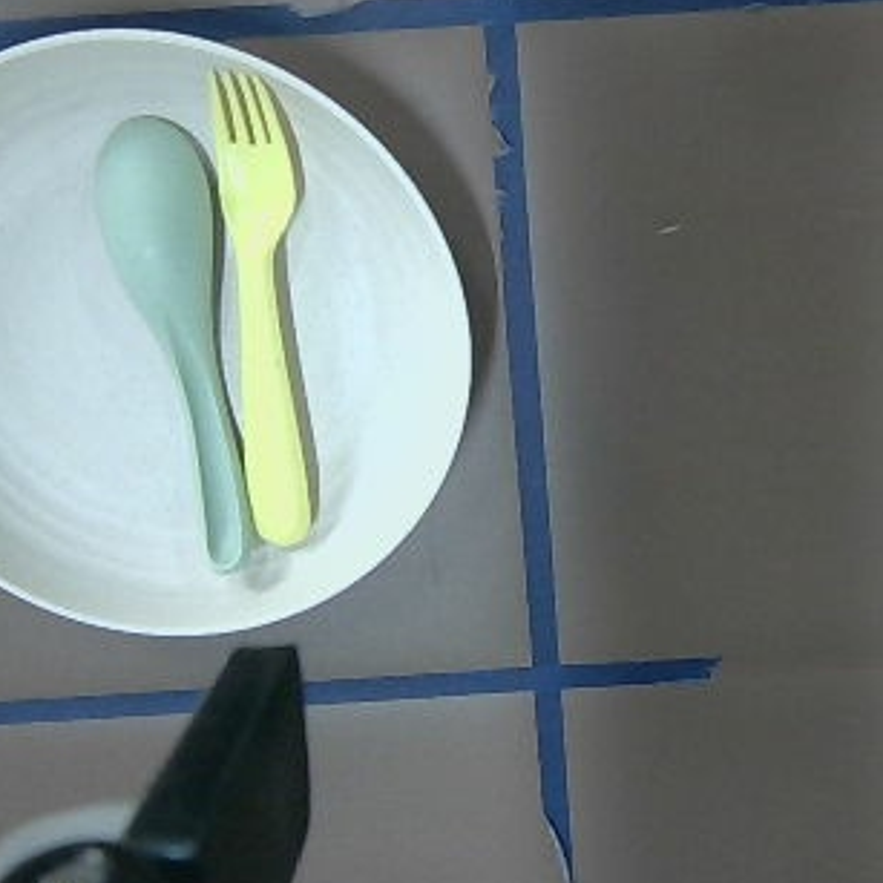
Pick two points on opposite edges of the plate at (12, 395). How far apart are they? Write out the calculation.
Physical size ≈ 19.7 cm
Edges: (18, 595), (281, 70)
Size in the image = √((281 - 18)² + (595 - 70)²) = 587 px
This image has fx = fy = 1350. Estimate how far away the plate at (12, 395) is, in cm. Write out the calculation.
Distance from the camera = focal length × physical size / size in the image = 1350 × 19.7 / 587 = 45.3 cm
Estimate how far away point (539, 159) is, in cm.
43.3
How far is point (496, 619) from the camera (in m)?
0.482
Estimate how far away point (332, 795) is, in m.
0.501
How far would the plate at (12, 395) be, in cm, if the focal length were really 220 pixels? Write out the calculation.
Distance from the camera = focal length × physical size / size in the image = 220 × 19.7 / 587 = 7.4 cm
